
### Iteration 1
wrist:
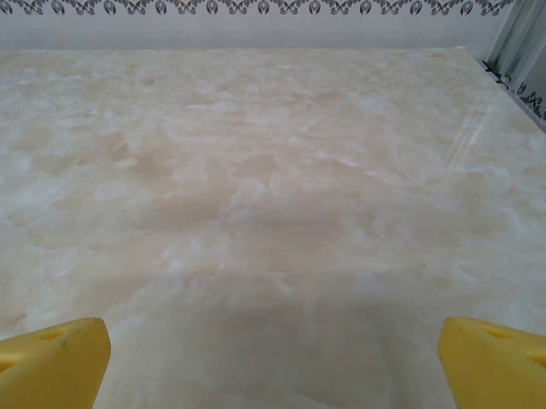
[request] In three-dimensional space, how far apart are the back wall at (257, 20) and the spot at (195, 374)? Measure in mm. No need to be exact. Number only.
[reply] 388
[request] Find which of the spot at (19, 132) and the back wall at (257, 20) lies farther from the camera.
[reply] back wall at (257, 20)
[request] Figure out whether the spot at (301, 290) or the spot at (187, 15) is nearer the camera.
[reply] spot at (301, 290)

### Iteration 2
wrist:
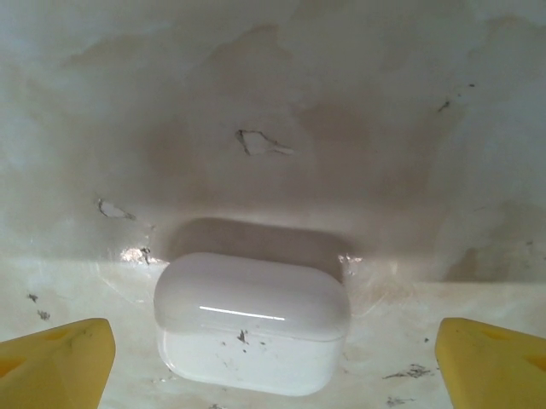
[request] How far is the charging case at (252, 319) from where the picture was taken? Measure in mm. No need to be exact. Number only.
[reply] 98
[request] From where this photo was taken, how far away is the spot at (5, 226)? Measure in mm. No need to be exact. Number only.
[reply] 112
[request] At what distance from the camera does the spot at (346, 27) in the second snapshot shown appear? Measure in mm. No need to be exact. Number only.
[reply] 84

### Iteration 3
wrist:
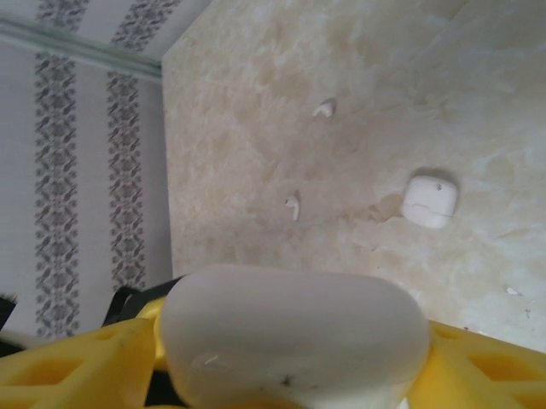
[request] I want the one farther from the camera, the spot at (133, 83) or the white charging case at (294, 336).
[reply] spot at (133, 83)
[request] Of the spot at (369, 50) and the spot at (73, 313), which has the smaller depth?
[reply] spot at (369, 50)
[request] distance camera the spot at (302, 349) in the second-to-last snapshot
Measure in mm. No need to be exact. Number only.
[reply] 100
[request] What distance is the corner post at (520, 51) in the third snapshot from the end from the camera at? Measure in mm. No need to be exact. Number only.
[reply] 399
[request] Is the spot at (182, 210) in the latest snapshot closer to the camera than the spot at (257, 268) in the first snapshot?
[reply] nope
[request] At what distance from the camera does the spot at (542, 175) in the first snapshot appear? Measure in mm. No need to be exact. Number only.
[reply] 257
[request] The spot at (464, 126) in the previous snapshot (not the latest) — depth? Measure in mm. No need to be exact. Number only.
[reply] 91
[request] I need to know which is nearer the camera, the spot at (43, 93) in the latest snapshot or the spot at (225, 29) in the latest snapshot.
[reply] spot at (225, 29) in the latest snapshot
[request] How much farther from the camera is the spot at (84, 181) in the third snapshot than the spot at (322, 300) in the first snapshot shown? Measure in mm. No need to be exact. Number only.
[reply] 507
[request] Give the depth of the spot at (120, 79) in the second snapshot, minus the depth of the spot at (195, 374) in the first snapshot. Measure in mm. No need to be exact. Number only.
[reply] -68
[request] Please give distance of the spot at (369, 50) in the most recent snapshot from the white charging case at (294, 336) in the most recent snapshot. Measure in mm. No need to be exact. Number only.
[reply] 371
